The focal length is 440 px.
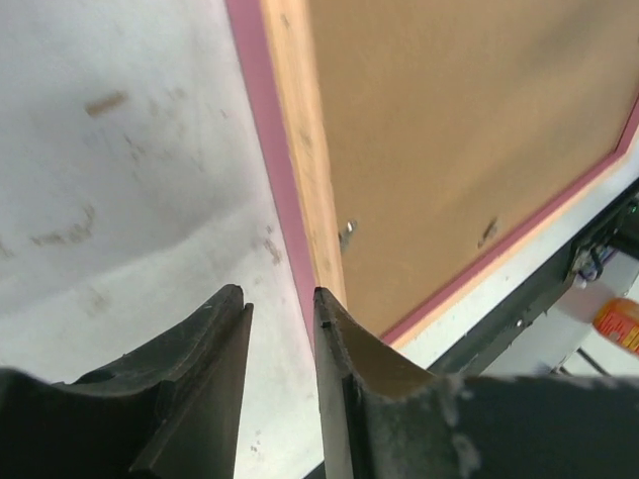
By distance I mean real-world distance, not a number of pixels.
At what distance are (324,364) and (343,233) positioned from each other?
0.114 m

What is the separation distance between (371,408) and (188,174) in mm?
122

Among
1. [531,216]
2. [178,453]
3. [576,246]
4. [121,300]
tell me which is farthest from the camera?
[576,246]

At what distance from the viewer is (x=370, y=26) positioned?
0.516 feet

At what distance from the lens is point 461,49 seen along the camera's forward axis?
0.645 ft

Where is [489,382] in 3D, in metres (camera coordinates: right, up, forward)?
(0.013, -0.011, 0.034)

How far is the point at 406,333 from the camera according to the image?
301 millimetres

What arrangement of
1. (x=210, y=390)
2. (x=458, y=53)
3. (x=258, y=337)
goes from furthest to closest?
1. (x=258, y=337)
2. (x=458, y=53)
3. (x=210, y=390)

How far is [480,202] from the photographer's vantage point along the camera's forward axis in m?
0.290

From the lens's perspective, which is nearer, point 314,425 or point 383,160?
point 383,160

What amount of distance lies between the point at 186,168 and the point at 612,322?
95.8cm

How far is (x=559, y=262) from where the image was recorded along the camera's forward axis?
51.1cm

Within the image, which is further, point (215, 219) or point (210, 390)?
point (215, 219)

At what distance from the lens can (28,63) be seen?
0.102 meters

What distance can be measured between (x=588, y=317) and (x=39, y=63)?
0.967 m

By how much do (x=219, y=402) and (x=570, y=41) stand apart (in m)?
0.272

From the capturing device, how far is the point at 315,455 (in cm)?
35.4

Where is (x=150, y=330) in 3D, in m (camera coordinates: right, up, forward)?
(-0.069, -0.037, 0.172)

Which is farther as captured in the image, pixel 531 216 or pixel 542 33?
pixel 531 216

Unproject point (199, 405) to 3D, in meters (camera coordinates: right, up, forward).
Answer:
(-0.022, -0.031, 0.079)

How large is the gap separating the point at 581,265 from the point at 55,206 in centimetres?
58.2

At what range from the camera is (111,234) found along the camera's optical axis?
0.140 meters

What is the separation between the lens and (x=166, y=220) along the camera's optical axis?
0.151 meters
